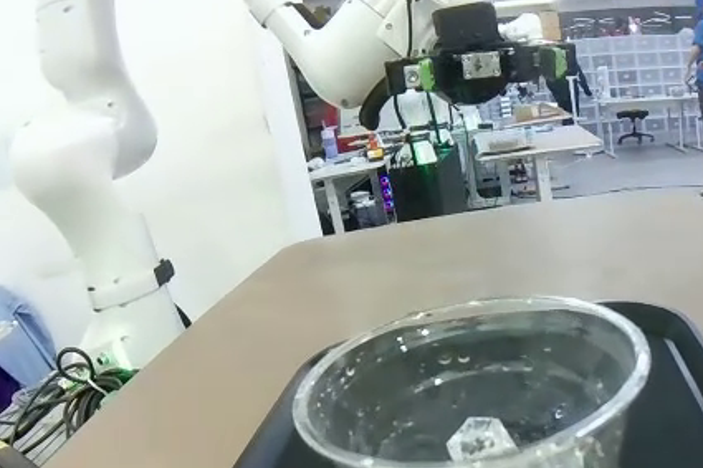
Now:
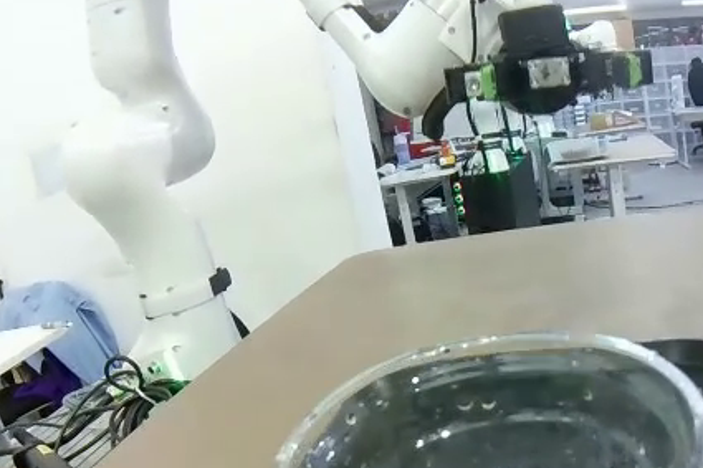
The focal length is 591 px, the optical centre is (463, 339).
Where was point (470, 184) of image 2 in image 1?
[398, 176]
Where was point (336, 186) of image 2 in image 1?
[269, 180]
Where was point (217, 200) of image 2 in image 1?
[151, 198]
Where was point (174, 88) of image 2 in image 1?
[119, 84]
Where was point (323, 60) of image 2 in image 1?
[255, 56]
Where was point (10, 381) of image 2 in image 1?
out of view
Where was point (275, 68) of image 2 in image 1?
[208, 64]
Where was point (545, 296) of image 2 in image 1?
[479, 274]
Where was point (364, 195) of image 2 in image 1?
[295, 189]
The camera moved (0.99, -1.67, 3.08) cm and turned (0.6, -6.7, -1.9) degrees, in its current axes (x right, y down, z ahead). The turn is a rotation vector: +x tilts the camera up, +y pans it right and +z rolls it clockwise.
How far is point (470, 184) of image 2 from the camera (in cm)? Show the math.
Same point in image 1: (398, 176)
Lens distortion: small
With the camera's turn undone = (398, 176) rotated by (-0.6, 6.7, 1.9) degrees = (473, 183)
Parallax in x = 473 − 470 = 3 px, too small to triangulate
Estimated depth ≈ 265.1 cm
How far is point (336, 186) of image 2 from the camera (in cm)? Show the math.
Same point in image 1: (269, 180)
Lens distortion: too large to triangulate
Estimated depth ≈ 162.8 cm
